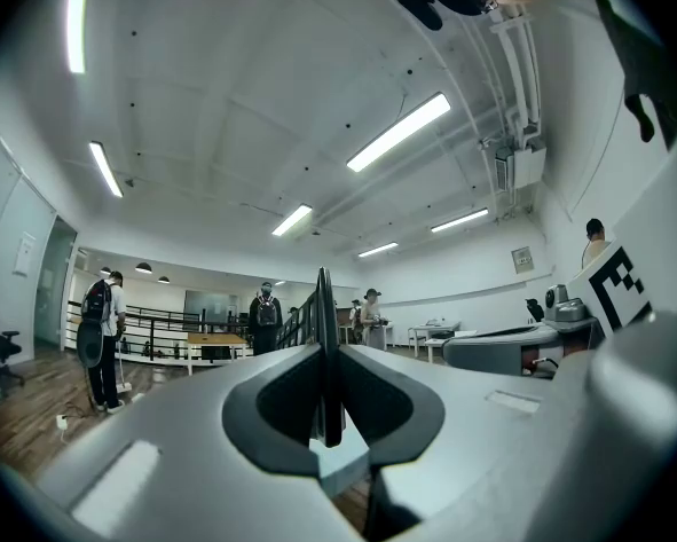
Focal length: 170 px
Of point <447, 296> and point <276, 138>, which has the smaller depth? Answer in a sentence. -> Point <276, 138> is closer to the camera.
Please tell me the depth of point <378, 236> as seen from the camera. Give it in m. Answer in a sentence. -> That's 4.88 m.
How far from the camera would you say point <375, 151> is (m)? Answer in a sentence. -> I'd say 1.52 m.
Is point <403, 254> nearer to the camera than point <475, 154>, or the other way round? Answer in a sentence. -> Point <475, 154> is nearer the lens.
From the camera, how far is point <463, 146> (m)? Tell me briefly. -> Roughly 1.98 m.
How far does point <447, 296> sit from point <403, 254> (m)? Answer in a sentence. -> I'd say 1.82 m.
